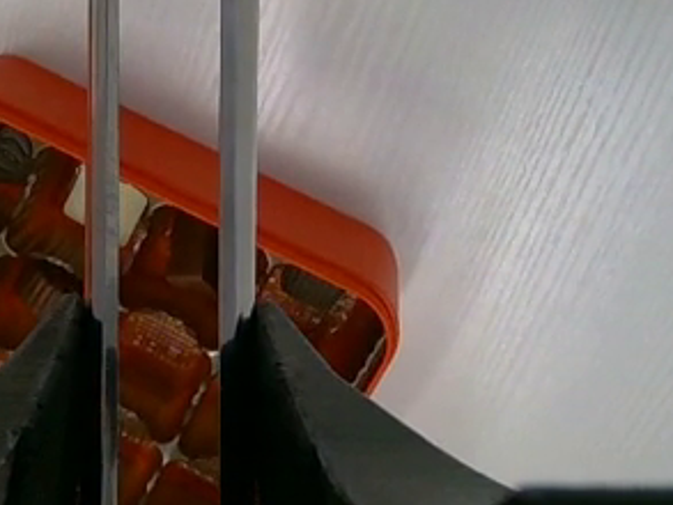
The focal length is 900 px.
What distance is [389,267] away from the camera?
0.322 m

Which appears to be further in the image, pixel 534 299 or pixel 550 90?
pixel 534 299

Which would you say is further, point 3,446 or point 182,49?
point 182,49

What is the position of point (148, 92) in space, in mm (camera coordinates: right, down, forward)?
(-70, -59, 325)

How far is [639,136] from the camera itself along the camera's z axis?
0.323 metres

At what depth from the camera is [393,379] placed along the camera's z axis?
0.362m

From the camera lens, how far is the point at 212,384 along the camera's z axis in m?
0.319

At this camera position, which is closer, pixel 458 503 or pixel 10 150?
pixel 458 503

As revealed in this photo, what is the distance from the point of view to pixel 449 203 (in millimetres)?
335

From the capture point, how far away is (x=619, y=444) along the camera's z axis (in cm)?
36.6

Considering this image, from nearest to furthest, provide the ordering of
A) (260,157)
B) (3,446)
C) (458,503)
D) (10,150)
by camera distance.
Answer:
1. (458,503)
2. (3,446)
3. (10,150)
4. (260,157)

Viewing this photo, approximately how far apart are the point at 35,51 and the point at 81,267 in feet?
0.274

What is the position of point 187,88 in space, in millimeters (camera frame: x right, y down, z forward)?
(-55, -60, 324)

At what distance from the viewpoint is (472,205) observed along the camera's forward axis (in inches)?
13.18

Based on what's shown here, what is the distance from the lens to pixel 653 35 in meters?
0.311

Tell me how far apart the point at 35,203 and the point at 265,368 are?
22.5 centimetres

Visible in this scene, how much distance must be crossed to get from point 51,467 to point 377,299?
20.6 cm

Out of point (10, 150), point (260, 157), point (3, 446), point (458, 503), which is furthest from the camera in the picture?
point (260, 157)

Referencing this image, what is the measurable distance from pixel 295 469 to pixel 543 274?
269 millimetres

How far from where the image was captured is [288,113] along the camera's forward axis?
1.070ft

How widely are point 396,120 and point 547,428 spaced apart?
5.30 inches

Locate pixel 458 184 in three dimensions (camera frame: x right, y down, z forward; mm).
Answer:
(42, -25, 333)

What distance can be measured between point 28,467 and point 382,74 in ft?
0.846
